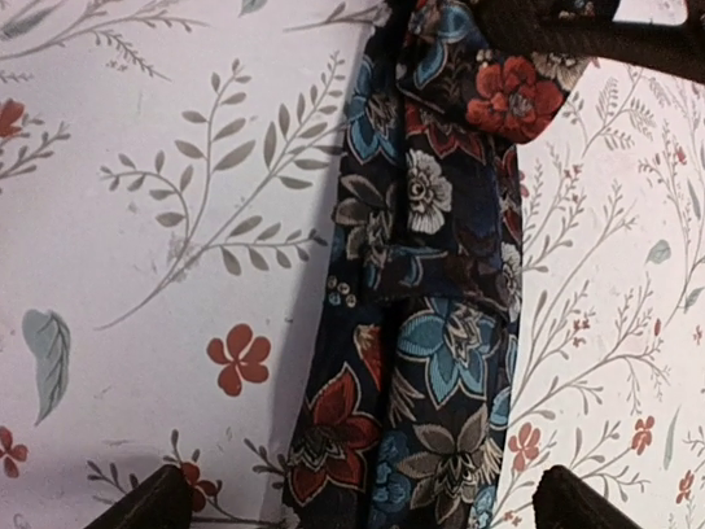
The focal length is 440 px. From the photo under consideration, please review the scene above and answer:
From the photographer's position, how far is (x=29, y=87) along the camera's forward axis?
0.095 metres

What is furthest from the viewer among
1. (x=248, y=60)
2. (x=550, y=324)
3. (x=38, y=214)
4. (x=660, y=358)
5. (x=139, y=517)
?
(x=660, y=358)

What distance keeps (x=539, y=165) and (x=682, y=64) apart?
0.226 feet

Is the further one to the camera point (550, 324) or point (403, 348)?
point (550, 324)

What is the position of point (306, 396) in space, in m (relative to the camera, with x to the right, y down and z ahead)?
(-0.012, 0.033, 0.107)

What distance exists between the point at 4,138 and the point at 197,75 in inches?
2.28

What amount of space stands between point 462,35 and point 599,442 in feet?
0.498

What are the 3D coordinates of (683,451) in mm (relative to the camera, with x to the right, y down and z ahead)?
(166, 94, 165)

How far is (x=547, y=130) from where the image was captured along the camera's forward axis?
0.511 ft

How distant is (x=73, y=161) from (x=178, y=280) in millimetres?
43

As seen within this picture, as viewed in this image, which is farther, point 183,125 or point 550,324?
point 550,324

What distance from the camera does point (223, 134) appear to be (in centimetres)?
11.3

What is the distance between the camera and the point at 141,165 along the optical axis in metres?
0.104

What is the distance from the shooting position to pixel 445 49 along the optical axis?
0.110 m

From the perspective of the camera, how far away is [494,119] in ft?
0.402

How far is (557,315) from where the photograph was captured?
0.470ft

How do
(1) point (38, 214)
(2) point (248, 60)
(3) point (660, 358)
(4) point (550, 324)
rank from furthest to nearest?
(3) point (660, 358) → (4) point (550, 324) → (2) point (248, 60) → (1) point (38, 214)

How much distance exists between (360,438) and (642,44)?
0.127 metres

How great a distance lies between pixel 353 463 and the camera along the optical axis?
0.337 feet

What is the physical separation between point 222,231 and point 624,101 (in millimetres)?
197

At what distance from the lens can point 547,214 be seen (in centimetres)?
14.8

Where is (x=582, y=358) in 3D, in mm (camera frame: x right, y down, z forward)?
(85, 34, 145)

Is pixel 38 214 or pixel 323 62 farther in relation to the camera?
pixel 323 62
